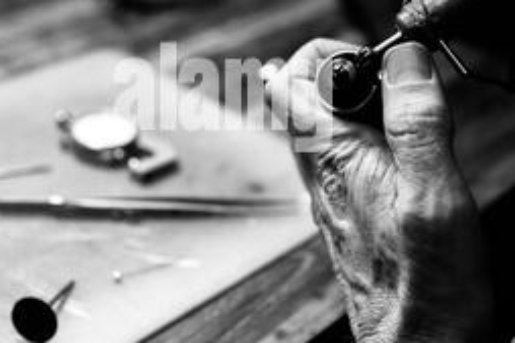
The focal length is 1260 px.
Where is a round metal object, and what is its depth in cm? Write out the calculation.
Pixel: (100, 136)
Endpoints: (59, 126), (136, 145)
Apparent span = sqrt((136 - 59)^2 + (145 - 126)^2) = 79 px
Actual span: about 3.4 cm
Distance from the camera = focal length * actual span / apparent span = 1260 * 3.4 / 79 = 54.2 cm
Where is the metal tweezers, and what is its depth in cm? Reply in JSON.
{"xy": [144, 206], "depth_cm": 50.9}
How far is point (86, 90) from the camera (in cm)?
59.4
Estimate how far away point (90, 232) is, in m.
0.500
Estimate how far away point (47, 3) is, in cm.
69.1
